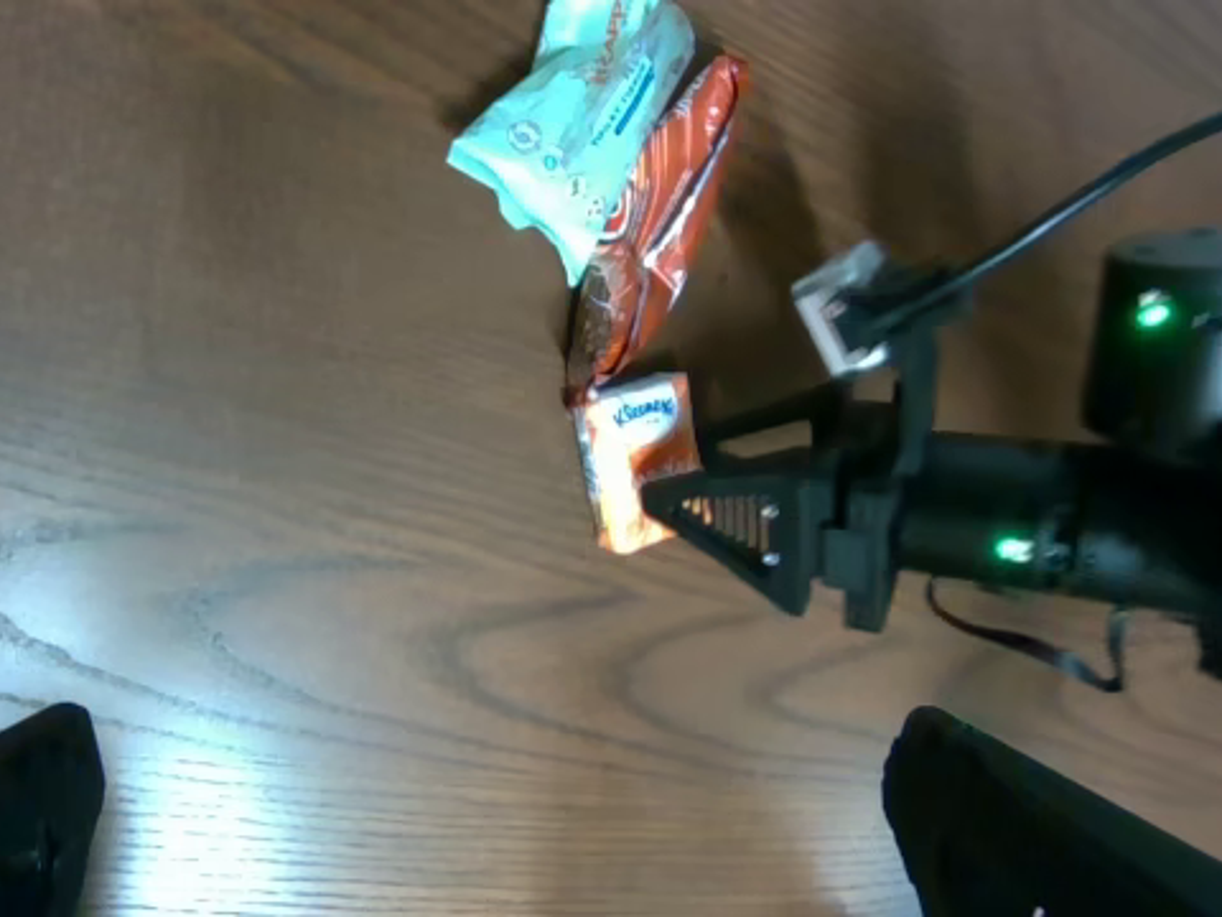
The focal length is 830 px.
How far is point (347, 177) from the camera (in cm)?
34.3
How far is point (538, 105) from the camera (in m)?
0.33
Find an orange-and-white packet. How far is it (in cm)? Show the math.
Position in the image: (632, 419)
Edge pixels: (617, 551), (668, 114)
Apparent span = sqrt((668 - 617)^2 + (551 - 114)^2) = 440 px
Real span ≈ 19.6 cm
Depth = focal length * real span / apparent span = 830 * 19.6 / 440 = 37.0 cm
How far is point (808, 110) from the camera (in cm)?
41.7
